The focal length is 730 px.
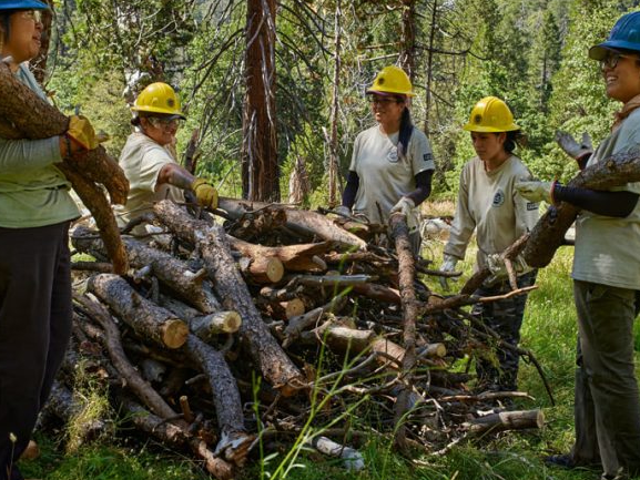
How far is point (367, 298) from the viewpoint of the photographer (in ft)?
16.0

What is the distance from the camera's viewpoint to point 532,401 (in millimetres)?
5174

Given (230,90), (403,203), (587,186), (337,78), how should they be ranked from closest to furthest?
(587,186) → (403,203) → (230,90) → (337,78)

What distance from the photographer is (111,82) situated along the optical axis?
1608 inches

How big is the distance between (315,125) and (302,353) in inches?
143

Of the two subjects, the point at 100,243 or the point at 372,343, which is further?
the point at 100,243

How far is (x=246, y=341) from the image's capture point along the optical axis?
4.14 metres

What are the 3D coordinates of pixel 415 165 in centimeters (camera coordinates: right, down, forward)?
(72, -56, 547)

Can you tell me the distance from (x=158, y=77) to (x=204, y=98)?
24.2 inches

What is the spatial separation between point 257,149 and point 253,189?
0.41 metres

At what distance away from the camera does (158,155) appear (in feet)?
16.2

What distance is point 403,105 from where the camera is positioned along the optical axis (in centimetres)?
556

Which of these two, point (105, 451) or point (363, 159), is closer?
point (105, 451)

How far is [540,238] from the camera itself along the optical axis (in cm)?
392

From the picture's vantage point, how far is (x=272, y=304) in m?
4.60

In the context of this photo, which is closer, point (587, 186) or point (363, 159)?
point (587, 186)

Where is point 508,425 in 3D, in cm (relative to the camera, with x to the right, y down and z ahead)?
(102, 100, 389)

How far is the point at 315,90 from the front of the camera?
907 cm

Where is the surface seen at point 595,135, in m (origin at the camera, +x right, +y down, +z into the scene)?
(14.46, -5.48, 37.14)

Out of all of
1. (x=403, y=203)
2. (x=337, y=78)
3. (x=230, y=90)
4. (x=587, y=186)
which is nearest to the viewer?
(x=587, y=186)

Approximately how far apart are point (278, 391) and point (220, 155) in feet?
17.7

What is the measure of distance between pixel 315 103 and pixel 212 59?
4.79 meters

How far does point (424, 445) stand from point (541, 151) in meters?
48.5
